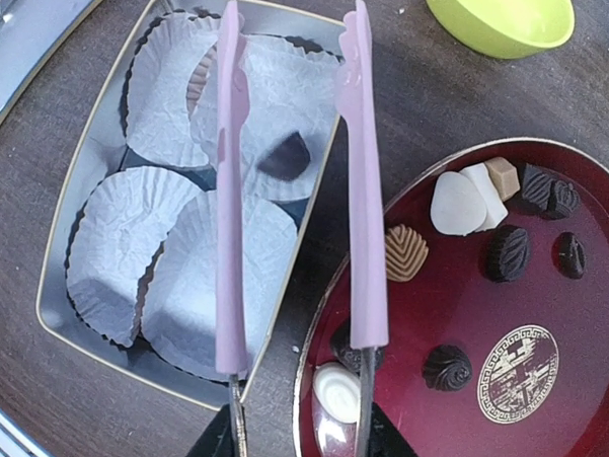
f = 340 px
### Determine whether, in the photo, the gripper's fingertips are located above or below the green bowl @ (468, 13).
Below

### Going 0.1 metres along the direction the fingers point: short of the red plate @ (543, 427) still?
No

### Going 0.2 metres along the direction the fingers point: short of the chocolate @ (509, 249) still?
No

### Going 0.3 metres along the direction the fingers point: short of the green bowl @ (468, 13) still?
No

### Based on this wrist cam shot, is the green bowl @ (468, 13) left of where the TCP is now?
No

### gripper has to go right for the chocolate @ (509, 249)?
Yes

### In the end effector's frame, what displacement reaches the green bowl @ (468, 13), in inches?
3.7 to the right; 5.5 up; 4.7 forward

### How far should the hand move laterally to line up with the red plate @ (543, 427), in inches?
7.2 to the right

